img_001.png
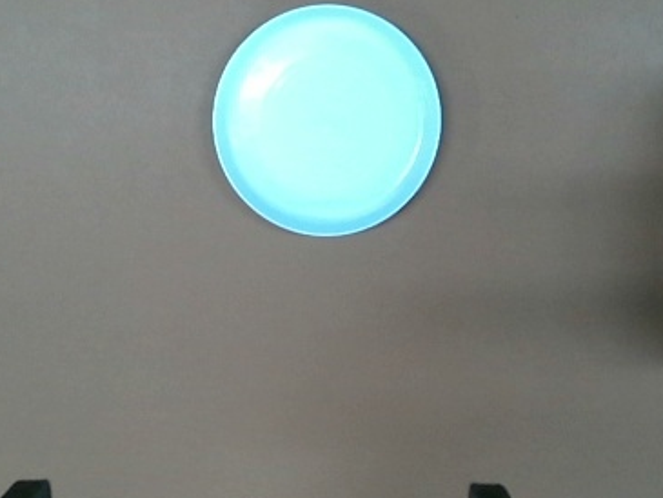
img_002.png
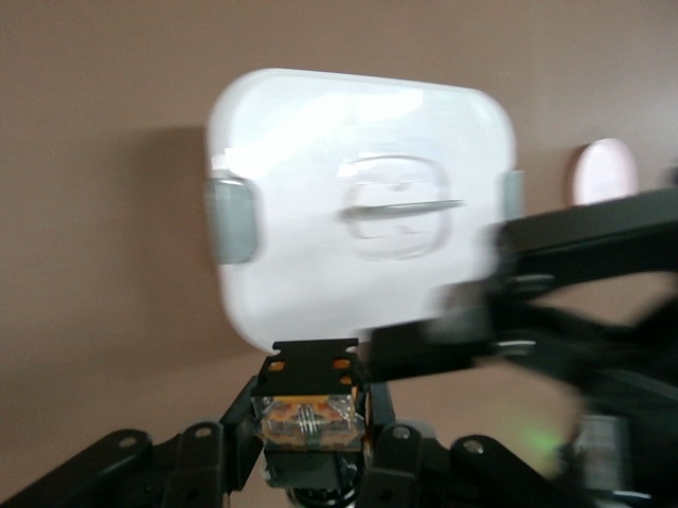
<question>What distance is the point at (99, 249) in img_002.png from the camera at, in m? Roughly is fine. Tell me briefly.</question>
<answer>Close to 0.40 meters.</answer>
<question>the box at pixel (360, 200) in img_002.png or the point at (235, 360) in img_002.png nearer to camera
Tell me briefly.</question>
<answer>Looks like the box at pixel (360, 200) in img_002.png.</answer>
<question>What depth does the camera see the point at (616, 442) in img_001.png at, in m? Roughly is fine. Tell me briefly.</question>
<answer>The depth is 0.63 meters.</answer>
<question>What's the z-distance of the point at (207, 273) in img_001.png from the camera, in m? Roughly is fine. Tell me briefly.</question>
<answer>I'd estimate 0.61 meters.</answer>
